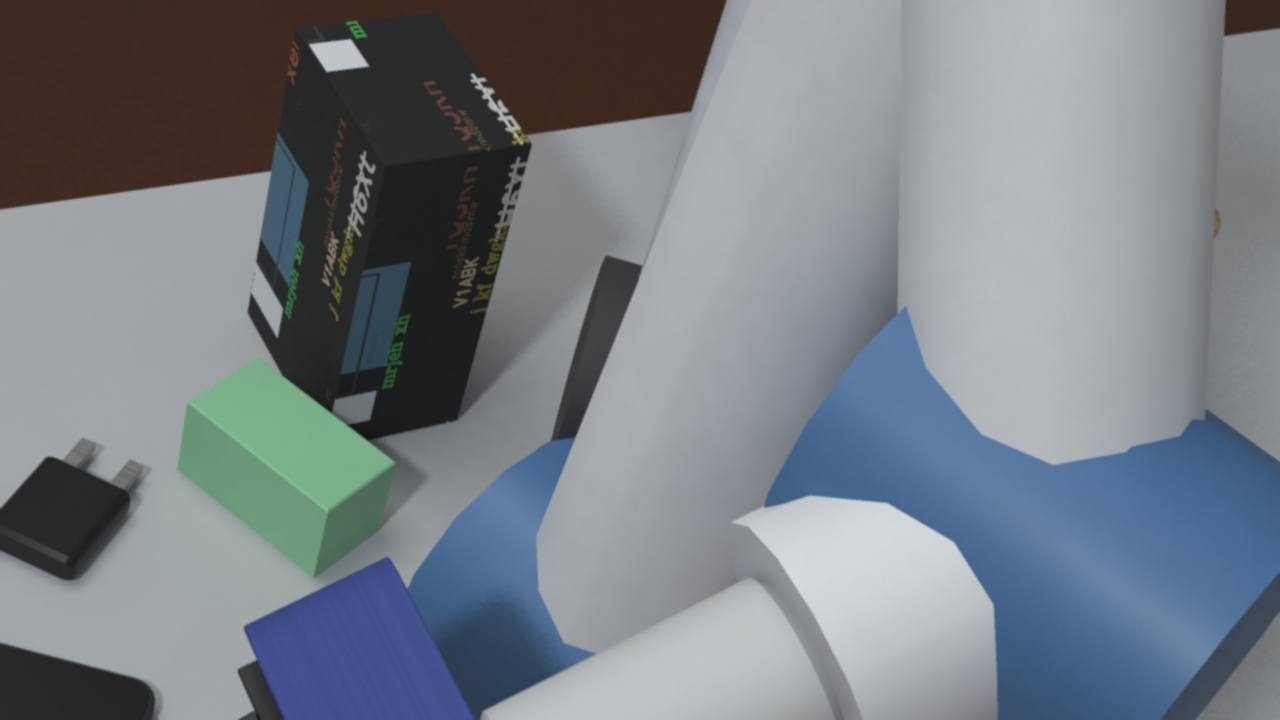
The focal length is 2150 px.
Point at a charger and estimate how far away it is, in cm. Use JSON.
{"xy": [64, 512], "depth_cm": 84.5}
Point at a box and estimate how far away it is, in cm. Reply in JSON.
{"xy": [285, 466], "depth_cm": 85.4}
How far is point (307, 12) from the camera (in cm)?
236.3
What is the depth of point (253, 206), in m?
1.024
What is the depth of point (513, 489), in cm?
67.5
